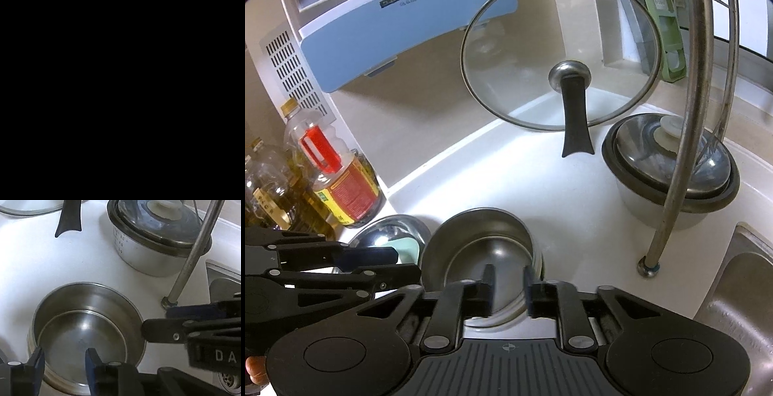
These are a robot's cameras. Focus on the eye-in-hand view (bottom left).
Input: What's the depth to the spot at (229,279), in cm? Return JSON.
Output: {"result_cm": 53.1}
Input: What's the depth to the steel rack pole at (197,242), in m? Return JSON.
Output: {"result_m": 0.302}
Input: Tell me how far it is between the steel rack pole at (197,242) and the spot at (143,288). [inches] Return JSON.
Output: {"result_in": 5.5}
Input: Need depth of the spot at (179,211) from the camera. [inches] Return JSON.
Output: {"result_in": 15.8}
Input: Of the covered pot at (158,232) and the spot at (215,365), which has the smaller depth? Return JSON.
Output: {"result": "spot at (215,365)"}
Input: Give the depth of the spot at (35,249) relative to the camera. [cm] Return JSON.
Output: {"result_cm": 41.6}
